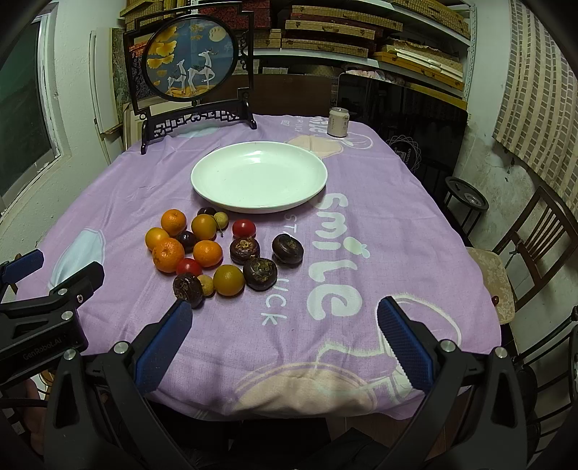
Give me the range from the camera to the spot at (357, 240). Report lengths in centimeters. That's 32 centimeters.
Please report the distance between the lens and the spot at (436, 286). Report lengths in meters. About 0.26 meters from the camera.
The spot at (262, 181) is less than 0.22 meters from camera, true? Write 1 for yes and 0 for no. 0
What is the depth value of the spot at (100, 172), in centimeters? The spot at (100, 172) sits about 110 centimeters away.
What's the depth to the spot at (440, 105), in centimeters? Estimated at 101 centimeters.
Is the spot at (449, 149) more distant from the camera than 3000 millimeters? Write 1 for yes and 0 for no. 0
